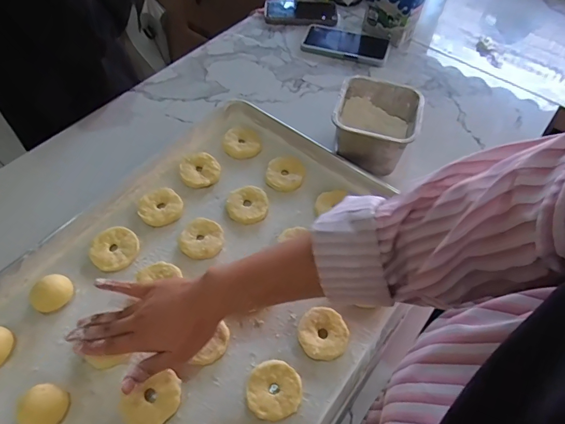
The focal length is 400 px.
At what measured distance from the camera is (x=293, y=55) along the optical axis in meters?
0.77

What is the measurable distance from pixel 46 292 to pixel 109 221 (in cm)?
11.6

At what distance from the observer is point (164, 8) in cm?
124.9

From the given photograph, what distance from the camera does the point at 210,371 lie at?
1.427 ft

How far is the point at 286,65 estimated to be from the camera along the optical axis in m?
0.75

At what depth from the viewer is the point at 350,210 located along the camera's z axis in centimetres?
37.4

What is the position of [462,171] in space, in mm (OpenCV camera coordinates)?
(146, -33, 323)

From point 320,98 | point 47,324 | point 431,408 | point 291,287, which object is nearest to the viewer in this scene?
point 431,408

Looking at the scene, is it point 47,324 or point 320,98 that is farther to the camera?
point 320,98

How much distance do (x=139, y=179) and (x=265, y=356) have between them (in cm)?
30.2

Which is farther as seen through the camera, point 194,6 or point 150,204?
point 194,6

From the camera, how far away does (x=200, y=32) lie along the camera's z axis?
4.055 feet

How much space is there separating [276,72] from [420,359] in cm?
62.0

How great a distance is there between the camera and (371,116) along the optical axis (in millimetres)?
618

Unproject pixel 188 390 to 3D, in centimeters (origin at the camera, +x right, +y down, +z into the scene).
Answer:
(-10.1, 19.1, 42.5)

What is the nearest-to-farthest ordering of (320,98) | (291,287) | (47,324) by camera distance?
(291,287)
(47,324)
(320,98)

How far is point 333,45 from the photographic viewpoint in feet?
2.54

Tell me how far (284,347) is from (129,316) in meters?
0.17

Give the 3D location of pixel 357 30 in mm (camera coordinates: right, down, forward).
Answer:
(166, -399, 872)

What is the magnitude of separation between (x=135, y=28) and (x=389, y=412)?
1.47 meters

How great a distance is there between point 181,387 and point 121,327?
9.0 centimetres

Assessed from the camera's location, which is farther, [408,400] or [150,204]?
[150,204]

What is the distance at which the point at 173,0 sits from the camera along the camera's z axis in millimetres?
1202
